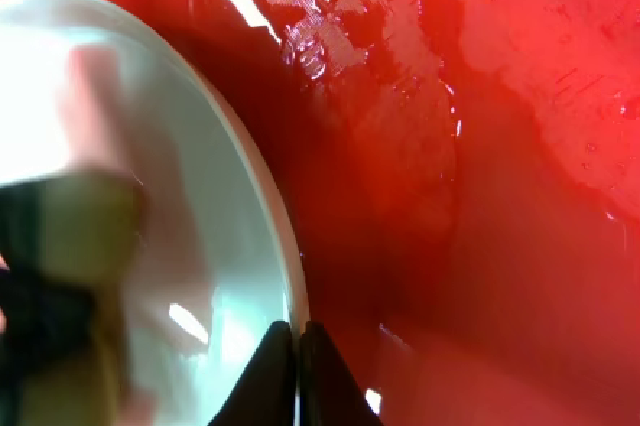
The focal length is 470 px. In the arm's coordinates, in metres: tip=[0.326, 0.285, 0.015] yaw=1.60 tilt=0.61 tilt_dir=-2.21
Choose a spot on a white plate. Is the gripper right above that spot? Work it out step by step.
White plate: pixel (215, 280)
Going straight down, the gripper lands at: (343, 304)
Error right in the picture ≈ -0.033 m
Error up in the picture ≈ 0.003 m
Picture right, in the arm's axes = (cos(yaw), sin(yaw)) = (cos(1.60), sin(1.60)) = (-0.029, 1.000)
Picture up, in the arm's axes = (-sin(yaw), cos(yaw)) = (-1.000, -0.029)
Move = error right × picture right + error up × picture up = -0.033 × (-0.029, 1.000) + 0.003 × (-1.000, -0.029) = (-0.002, -0.033) m
Target = tip + move = (0.326, 0.285) + (-0.002, -0.033) = (0.324, 0.252) m
Distance to move = √((-0.002)² + (-0.033)²) = 0.033 m
Lined up (within 0.02 m)? 0.033 ≥ 0.02, so no
